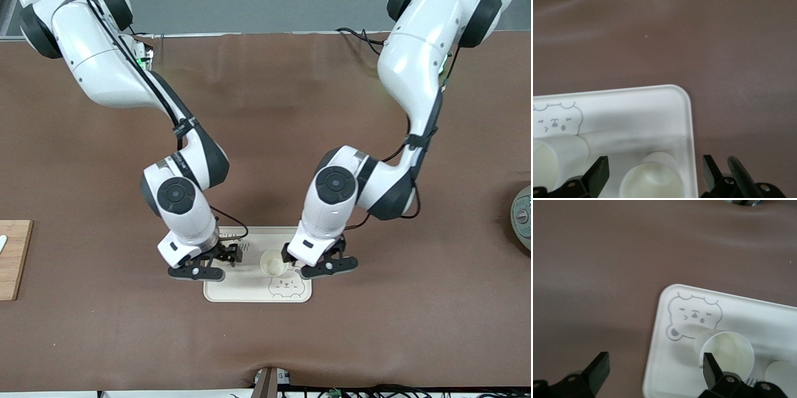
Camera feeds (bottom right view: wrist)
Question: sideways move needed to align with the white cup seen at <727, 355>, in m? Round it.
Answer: 0.12 m right, more or less.

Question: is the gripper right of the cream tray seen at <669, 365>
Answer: No.

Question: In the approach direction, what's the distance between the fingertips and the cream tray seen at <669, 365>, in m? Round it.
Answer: The cream tray seen at <669, 365> is 0.12 m ahead.

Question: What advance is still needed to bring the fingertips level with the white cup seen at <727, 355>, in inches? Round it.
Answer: About 5 in along the axis.

